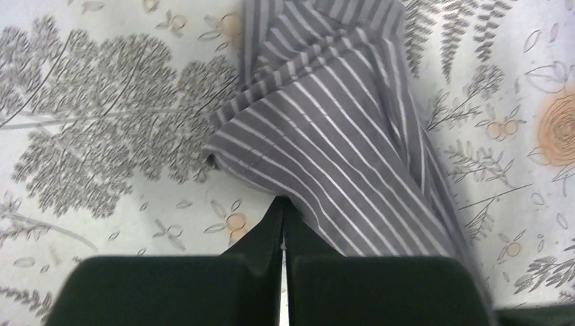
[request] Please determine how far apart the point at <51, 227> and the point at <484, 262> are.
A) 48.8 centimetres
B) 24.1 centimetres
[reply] B) 24.1 centimetres
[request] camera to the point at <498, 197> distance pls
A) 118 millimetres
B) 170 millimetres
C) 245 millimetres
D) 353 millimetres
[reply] B) 170 millimetres
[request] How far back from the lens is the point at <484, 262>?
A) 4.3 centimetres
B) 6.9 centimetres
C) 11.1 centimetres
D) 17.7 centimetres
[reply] D) 17.7 centimetres
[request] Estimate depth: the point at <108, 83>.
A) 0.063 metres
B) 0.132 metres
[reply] B) 0.132 metres
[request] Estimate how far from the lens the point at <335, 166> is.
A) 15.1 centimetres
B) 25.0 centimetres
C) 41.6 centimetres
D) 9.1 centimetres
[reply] A) 15.1 centimetres
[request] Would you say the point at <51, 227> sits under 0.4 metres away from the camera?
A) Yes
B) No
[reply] A) Yes
